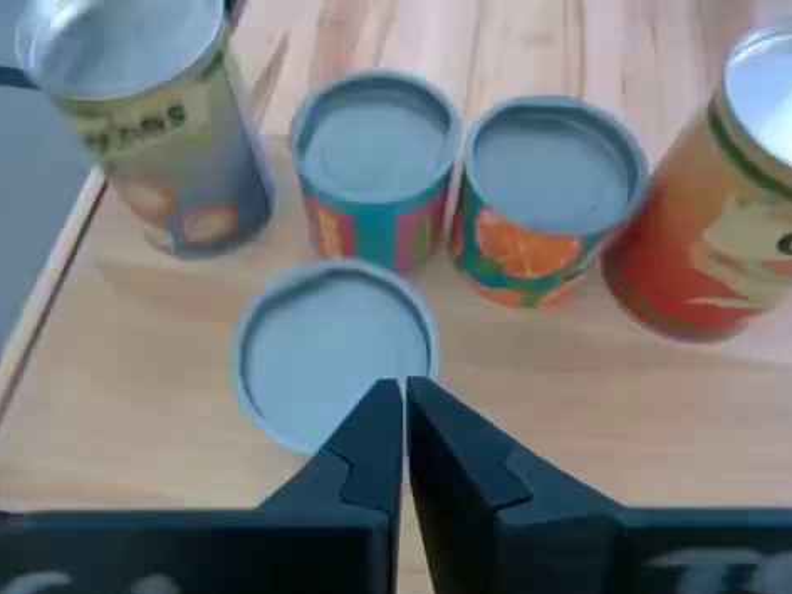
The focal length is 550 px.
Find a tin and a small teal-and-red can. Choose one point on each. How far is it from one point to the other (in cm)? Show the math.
Tin: pixel (556, 168), depth ≈ 19.8 cm
Small teal-and-red can: pixel (376, 126), depth ≈ 21.0 cm
Difference in the image plane ≈ 6.8 cm
Depth difference = 21.0 - 19.8 = 1.2 cm
Straight-line distance = √(difference in the image plane² + depth difference²) = √(6.8² + 1.2²) = 6.9 cm
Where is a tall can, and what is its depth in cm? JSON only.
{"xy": [128, 59], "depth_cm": 16.6}
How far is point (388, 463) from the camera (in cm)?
6.9
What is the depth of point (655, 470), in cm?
20.3
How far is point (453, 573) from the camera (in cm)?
7.3
